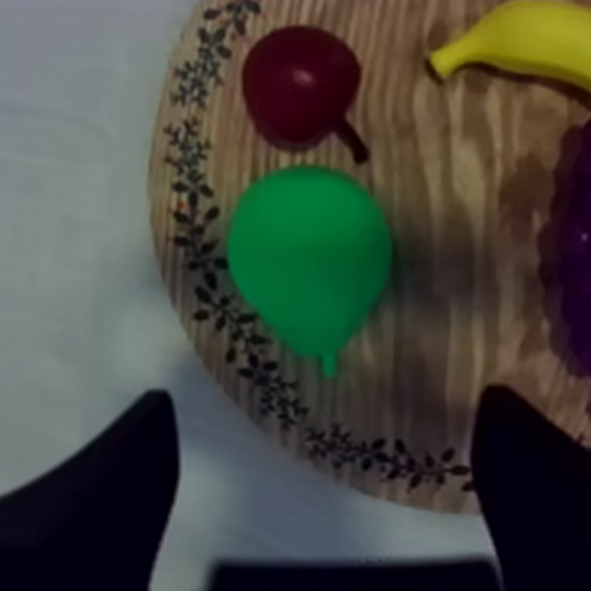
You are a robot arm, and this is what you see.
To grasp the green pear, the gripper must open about 2.6 inches.
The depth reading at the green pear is 9.3 inches.
